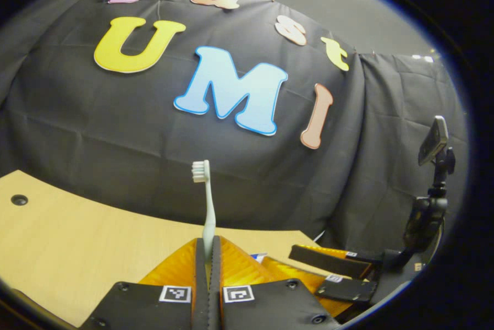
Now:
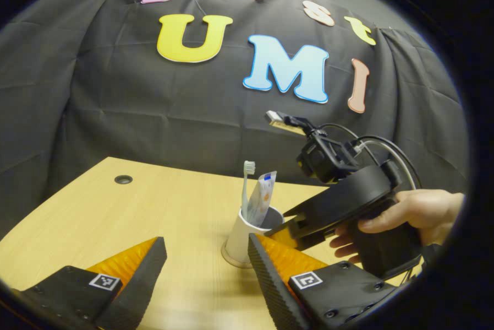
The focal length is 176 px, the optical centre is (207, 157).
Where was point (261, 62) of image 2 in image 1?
[202, 79]
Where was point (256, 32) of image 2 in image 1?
[207, 44]
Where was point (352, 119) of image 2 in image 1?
[302, 155]
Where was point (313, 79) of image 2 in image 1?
[261, 105]
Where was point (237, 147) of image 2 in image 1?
[154, 182]
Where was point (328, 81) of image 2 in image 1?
[280, 109]
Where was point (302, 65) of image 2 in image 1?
[251, 87]
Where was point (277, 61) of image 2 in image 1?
[222, 79]
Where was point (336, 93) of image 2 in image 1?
[288, 124]
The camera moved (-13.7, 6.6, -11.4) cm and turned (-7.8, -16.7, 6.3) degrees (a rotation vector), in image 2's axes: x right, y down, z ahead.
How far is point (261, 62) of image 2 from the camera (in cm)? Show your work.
In image 1: (202, 79)
Lens distortion: too large to triangulate
Depth by eye ≈ 66.6 cm
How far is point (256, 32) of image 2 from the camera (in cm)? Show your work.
In image 1: (207, 44)
Lens distortion: too large to triangulate
Depth by eye ≈ 62.3 cm
